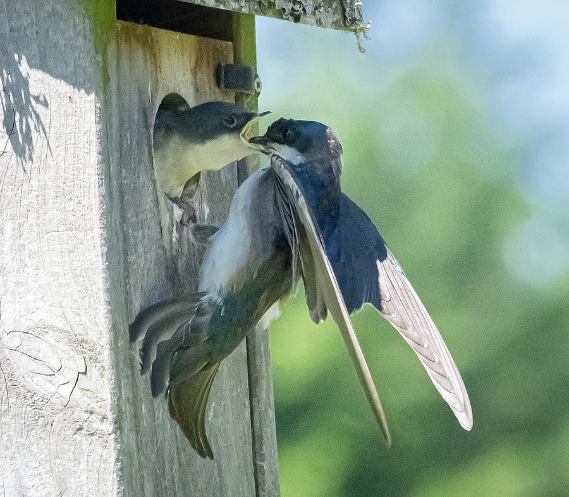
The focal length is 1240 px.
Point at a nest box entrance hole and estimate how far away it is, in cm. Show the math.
Location: (172, 155)
Edges: (165, 96), (183, 224)
Size in the image = √((183 - 165)² + (224 - 96)²) = 129 px
Real size ≈ 5.1 cm
Distance = focal length · real size / size in the image = 1240 · 5.1 / 129 = 49.0 cm
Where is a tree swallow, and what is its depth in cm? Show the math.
Location: (272, 268)
Edges: (143, 366), (373, 227)
Size in the image = √((373 - 143)² + (366 - 227)²) = 269 px
Real size ≈ 9.7 cm
Distance = focal length · real size / size in the image = 1240 · 9.7 / 269 = 44.7 cm
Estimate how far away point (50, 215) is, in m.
0.430
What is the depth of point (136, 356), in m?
0.434
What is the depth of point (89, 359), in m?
0.425
